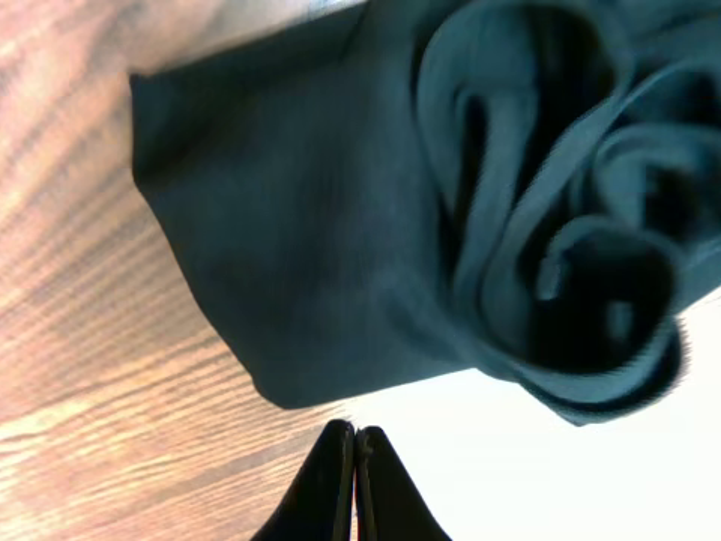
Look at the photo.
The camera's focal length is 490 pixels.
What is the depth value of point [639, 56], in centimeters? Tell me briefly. Relative to the camera, point [639, 56] sits at a depth of 16.5 centimeters.
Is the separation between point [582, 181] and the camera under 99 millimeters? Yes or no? No
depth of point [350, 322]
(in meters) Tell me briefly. From the lens, point [350, 322] is about 0.194 meters away.
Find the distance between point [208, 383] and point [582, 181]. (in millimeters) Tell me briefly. distance from point [208, 383] to point [582, 181] is roughly 179 millimeters
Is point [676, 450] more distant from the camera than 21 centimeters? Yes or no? Yes
